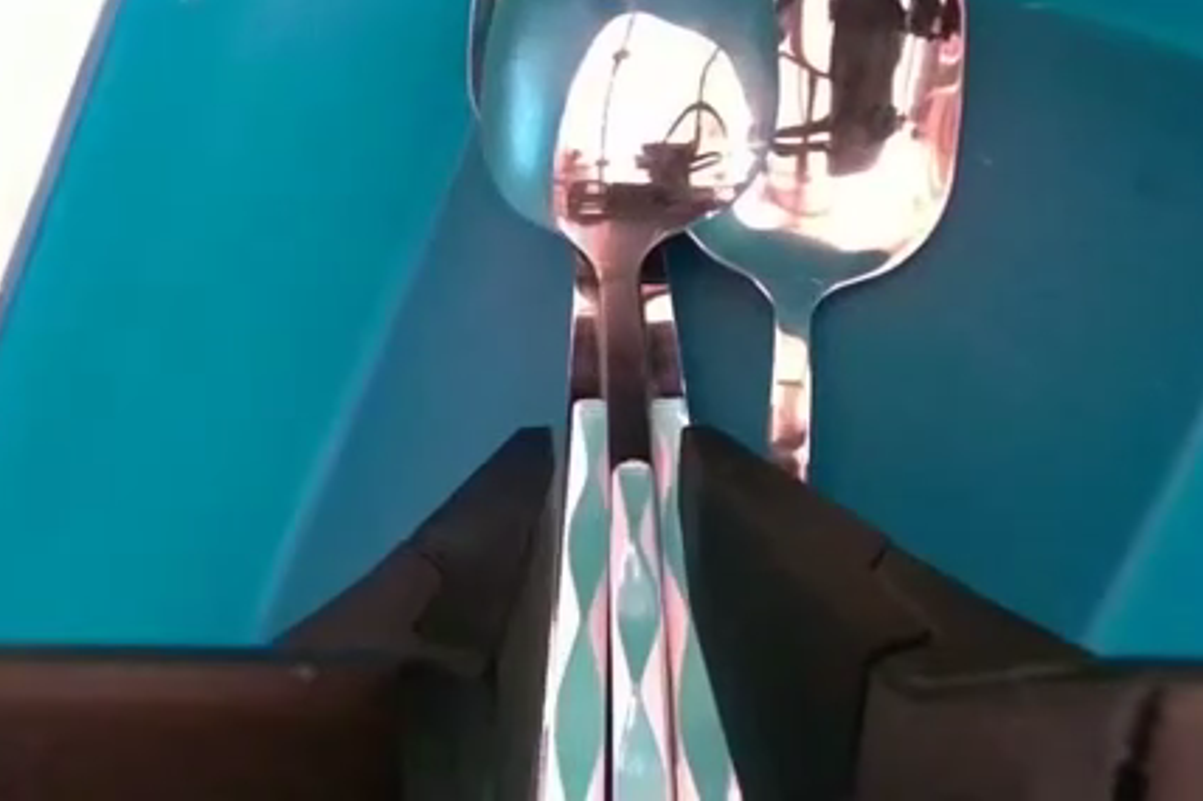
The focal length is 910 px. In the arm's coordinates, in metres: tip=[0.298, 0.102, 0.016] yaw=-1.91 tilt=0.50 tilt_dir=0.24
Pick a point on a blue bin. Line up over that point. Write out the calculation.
Blue bin: pixel (1117, 425)
Spot straight below the gripper: (612, 462)
Gap right in the image ≈ 0.063 m
Gap up in the image ≈ 0.002 m
Image right, in the arm's axes = (cos(yaw), sin(yaw)) = (cos(-1.91), sin(-1.91)) = (-0.333, -0.943)
Image up, in the arm's axes = (-sin(yaw), cos(yaw)) = (0.943, -0.333)
Move = gap right × image right + gap up × image up = 0.063 × (-0.333, -0.943) + 0.002 × (0.943, -0.333) = (-0.019, -0.060) m
Target = tip + move = (0.298, 0.102) + (-0.019, -0.060) = (0.279, 0.042) m
Length of the move = √((-0.019)² + (-0.060)²) = 0.063 m
Lined up before moving (within 0.02 m)? 0.063 ≥ 0.02, so no
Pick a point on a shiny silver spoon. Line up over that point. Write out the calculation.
Shiny silver spoon: pixel (836, 215)
Spot straight below the gripper: (612, 462)
Gap right in the image ≈ 0.027 m
Gap up in the image ≈ 0.032 m
Image right, in the arm's axes = (cos(yaw), sin(yaw)) = (cos(-1.91), sin(-1.91)) = (-0.333, -0.943)
Image up, in the arm's axes = (-sin(yaw), cos(yaw)) = (0.943, -0.333)
Move = gap right × image right + gap up × image up = 0.027 × (-0.333, -0.943) + 0.032 × (0.943, -0.333) = (0.021, -0.036) m
Target = tip + move = (0.298, 0.102) + (0.021, -0.036) = (0.319, 0.066) m
Length of the move = √(0.021² + (-0.036)²) = 0.042 m
Lined up before moving (within 0.02 m)? 0.042 ≥ 0.02, so no
